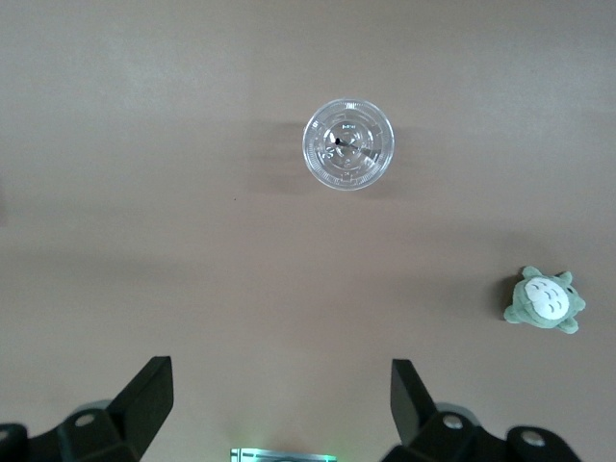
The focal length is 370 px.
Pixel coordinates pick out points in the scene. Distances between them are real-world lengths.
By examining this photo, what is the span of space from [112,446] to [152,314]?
0.57 metres

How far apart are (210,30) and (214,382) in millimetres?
558

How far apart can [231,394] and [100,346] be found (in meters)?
0.24

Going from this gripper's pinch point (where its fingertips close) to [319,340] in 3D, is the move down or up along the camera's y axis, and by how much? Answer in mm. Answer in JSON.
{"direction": "down", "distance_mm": 120}

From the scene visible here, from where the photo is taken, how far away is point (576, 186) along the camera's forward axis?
547mm

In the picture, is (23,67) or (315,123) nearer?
(315,123)

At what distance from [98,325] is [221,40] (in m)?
0.50

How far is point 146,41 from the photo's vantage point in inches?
20.28

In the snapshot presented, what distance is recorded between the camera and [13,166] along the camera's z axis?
56.3 centimetres

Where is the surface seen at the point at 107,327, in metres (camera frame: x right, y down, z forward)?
(-0.344, 0.161, 0.625)

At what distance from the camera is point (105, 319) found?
62.2 centimetres

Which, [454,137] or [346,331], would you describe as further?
[346,331]

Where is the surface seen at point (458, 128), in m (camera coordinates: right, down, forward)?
(0.212, -0.149, 0.532)

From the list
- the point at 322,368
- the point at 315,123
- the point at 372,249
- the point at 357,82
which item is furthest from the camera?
the point at 322,368

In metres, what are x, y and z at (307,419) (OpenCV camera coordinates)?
(-0.005, 0.332, 0.658)

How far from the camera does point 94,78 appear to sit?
529mm

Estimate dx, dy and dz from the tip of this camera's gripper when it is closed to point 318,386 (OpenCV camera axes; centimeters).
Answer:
(2.4, 20.6, 47.8)

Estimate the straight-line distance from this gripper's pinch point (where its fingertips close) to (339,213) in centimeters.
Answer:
41.6

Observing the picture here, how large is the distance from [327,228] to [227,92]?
24.5 centimetres

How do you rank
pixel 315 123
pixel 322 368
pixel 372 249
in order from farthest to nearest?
pixel 322 368 > pixel 372 249 > pixel 315 123

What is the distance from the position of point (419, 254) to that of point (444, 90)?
0.24 m

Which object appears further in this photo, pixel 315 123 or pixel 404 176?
pixel 404 176

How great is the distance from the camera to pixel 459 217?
0.56m

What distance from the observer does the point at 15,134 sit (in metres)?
0.55

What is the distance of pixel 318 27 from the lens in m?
0.51

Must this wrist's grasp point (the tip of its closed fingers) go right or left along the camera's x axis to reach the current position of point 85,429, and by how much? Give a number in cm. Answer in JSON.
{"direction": "left", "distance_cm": 5.2}

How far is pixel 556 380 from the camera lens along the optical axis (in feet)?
2.05
